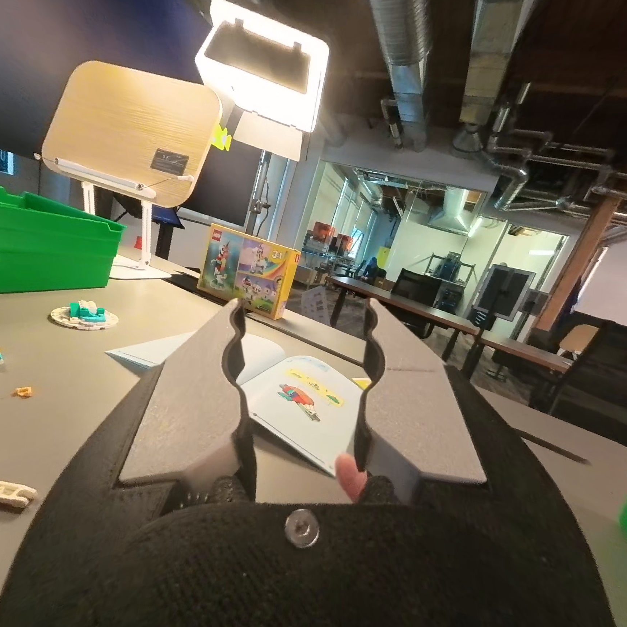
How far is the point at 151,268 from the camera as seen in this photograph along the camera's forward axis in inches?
25.98

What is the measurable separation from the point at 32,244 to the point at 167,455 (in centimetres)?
42.5

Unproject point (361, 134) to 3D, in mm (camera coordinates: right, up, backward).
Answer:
(783, 2975, -5094)

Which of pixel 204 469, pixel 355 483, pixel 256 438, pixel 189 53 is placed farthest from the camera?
pixel 189 53

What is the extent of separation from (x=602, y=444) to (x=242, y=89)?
0.893 metres

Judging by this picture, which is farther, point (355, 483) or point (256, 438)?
point (256, 438)

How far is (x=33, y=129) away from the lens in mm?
1167

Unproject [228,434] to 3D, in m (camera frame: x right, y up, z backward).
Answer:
(-0.021, -0.030, -0.068)

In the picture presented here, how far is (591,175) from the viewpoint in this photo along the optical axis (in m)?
4.256

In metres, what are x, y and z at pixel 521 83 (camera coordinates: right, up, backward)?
(2.142, 2.362, -3.229)

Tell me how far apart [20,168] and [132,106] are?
2.610 meters

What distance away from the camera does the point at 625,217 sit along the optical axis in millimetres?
4086

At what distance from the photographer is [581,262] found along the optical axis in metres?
4.117

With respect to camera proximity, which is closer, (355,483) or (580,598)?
(580,598)

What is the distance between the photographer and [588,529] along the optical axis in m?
0.253

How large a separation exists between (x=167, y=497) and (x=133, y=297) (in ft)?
1.590

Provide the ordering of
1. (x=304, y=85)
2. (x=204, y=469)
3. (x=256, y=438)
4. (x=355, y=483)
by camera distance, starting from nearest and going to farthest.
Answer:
1. (x=204, y=469)
2. (x=355, y=483)
3. (x=256, y=438)
4. (x=304, y=85)

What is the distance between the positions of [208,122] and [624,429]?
7.386 ft

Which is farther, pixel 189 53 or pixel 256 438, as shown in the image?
pixel 189 53

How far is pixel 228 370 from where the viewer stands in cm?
9.3

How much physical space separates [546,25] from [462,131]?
118.8 cm

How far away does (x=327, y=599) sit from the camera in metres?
0.040

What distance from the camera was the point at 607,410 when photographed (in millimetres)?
1558
